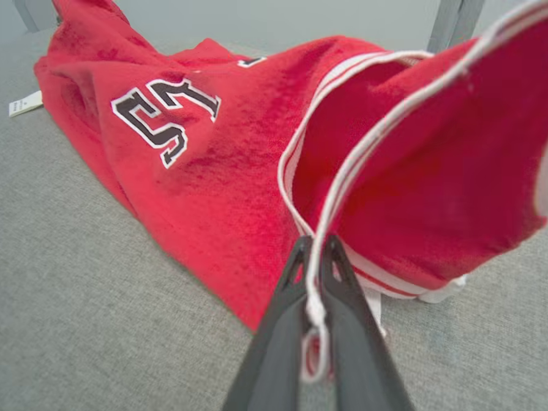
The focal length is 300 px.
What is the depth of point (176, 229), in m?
0.178
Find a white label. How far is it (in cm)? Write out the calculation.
Pixel: (29, 103)
Opposite edges: (9, 111), (41, 97)
Size in pixels = √((41 - 9)² + (111 - 97)²) = 35 px
True size ≈ 3.0 cm
Distance = focal length × true size / size in pixels = 300 × 3.0 / 35 = 25.7 cm
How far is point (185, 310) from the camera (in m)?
0.153
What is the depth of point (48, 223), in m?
0.186
